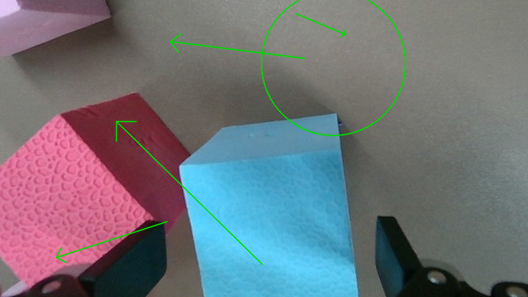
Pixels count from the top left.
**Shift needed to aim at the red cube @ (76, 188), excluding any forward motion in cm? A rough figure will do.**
Left 7 cm / up 3 cm

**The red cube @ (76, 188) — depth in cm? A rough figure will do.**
14 cm

